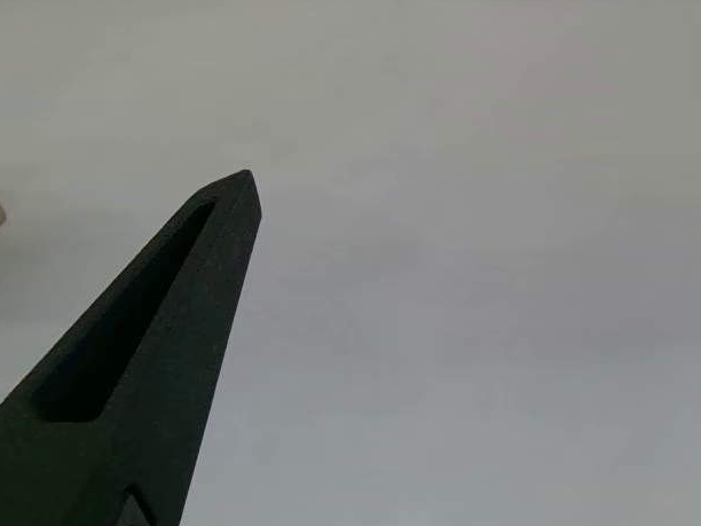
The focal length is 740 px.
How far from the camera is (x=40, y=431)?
8.2 cm

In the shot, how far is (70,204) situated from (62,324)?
106 mm

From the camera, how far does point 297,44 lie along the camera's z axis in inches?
23.93

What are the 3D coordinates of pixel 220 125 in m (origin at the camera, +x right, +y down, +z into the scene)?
(-0.087, -0.095, 0.526)

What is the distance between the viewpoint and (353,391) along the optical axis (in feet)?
1.130

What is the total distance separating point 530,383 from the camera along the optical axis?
1.093 feet

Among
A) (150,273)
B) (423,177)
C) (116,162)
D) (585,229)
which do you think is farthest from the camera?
(116,162)

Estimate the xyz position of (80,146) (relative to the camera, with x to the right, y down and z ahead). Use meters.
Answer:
(-0.176, -0.079, 0.523)

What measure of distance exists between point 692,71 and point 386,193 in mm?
264

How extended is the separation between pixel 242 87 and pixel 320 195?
0.152 meters

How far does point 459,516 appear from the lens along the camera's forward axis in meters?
0.292

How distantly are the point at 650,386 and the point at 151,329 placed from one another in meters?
0.281

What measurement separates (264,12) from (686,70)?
363 millimetres

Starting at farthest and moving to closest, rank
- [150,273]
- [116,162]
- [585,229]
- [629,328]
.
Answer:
[116,162] > [585,229] > [629,328] > [150,273]

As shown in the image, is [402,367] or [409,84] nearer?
[402,367]

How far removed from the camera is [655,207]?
0.410 meters

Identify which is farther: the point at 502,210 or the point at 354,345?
the point at 502,210

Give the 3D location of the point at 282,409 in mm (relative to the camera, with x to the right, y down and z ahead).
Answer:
(-28, 65, 342)

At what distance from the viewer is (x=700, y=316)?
13.67 inches

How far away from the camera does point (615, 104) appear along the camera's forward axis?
49.4 cm

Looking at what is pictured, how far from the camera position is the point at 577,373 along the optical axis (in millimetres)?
334

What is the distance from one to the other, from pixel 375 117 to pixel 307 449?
26.4cm
